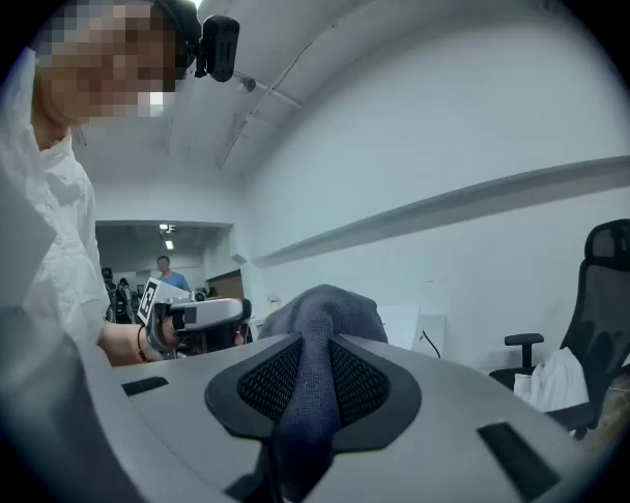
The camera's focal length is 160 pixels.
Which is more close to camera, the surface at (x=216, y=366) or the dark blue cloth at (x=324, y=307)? the surface at (x=216, y=366)
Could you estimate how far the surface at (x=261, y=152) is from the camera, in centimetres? about 219 centimetres
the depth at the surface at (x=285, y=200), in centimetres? about 174 centimetres
